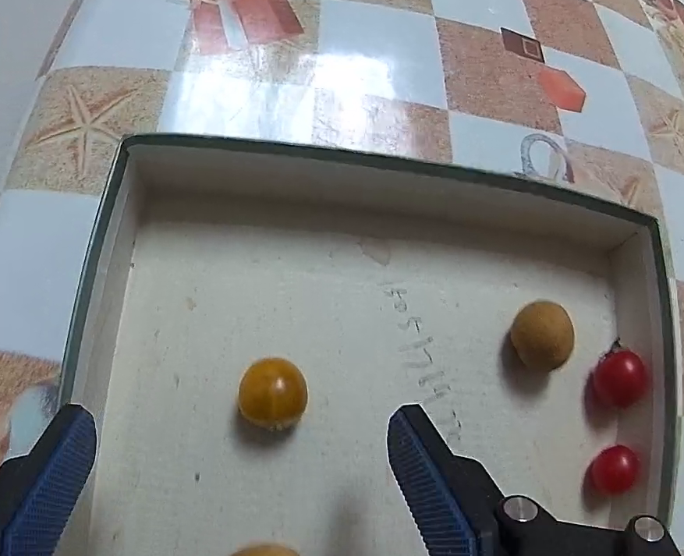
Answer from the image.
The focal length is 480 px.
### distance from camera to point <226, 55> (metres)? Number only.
0.198

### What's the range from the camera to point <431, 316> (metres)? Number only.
0.171

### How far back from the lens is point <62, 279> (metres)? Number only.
0.153

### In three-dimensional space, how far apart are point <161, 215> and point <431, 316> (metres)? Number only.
0.105

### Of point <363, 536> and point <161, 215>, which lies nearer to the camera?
point <363, 536>

